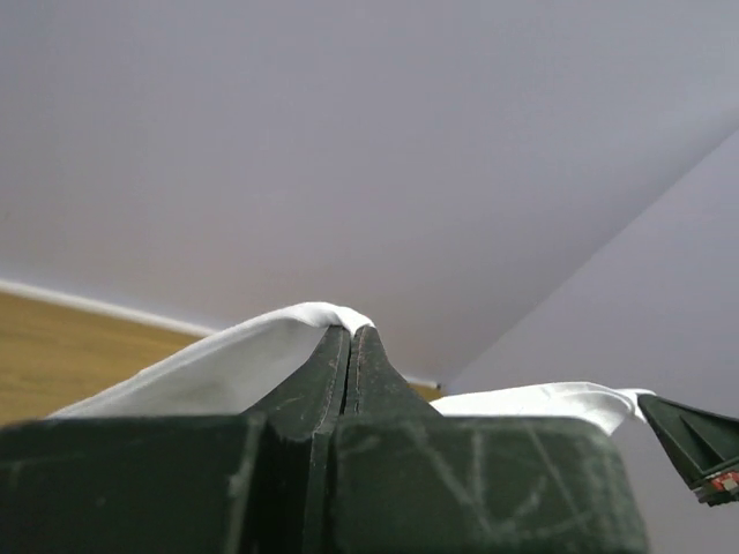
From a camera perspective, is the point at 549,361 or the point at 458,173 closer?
the point at 458,173

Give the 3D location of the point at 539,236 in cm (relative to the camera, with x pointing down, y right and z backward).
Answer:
(-9.2, 32.2, -86.8)

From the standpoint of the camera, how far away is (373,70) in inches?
23.01

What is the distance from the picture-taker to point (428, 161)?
0.70 metres

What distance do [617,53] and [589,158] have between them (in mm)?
170

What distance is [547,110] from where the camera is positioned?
68.0 centimetres

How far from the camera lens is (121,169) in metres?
0.60

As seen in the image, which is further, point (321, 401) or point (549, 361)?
point (549, 361)

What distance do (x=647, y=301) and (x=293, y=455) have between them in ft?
3.10

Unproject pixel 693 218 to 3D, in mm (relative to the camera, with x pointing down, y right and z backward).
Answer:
(-115, 571, -795)

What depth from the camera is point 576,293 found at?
3.133 ft

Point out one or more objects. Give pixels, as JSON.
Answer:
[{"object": "cloth", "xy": [231, 358]}]

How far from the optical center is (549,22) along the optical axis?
0.59m

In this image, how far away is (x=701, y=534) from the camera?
676 millimetres

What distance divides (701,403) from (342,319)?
32.31 inches

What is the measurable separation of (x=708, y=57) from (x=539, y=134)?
10.42 inches

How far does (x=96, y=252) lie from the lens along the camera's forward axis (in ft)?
2.24

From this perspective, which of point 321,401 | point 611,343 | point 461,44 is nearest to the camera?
point 321,401
